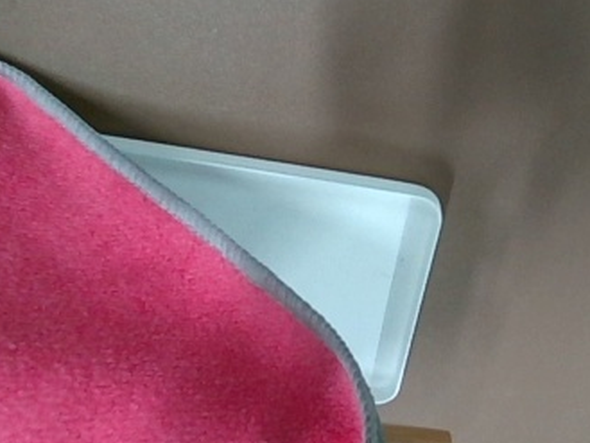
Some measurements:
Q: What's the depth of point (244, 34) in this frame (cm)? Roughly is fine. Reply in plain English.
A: The estimated depth of point (244, 34) from the camera is 23 cm.
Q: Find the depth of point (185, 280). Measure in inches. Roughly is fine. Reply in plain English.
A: The depth of point (185, 280) is 8 in.
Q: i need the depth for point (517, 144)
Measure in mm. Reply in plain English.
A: Measured from the camera, point (517, 144) is 240 mm away.
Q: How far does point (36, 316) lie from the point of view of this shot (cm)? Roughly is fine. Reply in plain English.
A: Point (36, 316) sits 19 cm from the camera.
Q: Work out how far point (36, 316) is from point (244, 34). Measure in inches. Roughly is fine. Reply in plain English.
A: The direct distance between point (36, 316) and point (244, 34) works out to 4 in.
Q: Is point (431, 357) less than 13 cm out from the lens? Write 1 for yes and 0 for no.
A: 0
